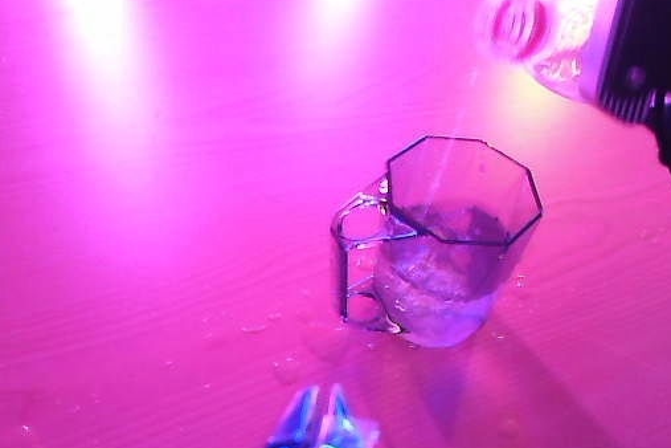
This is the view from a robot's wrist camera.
1. In this image, is the mug located at (445, 257) less than 40 centimeters from the tips of the fingers? Answer in JSON.
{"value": true}
